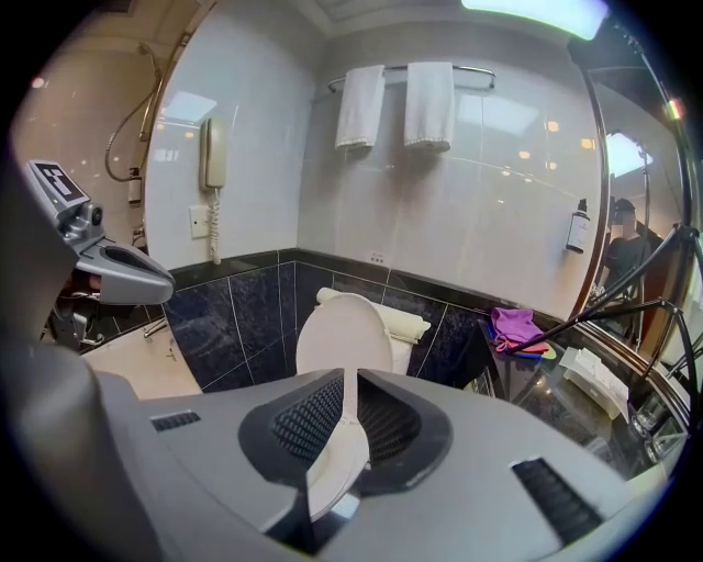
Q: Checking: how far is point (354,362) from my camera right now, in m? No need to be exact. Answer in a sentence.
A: Point (354,362) lies at roughly 0.49m from the camera.
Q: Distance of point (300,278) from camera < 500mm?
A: no
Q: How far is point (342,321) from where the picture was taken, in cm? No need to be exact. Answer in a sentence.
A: Point (342,321) is at a depth of 50cm.
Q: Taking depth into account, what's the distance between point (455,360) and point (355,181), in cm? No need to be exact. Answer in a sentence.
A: A straight line from point (455,360) to point (355,181) would be 79cm long.
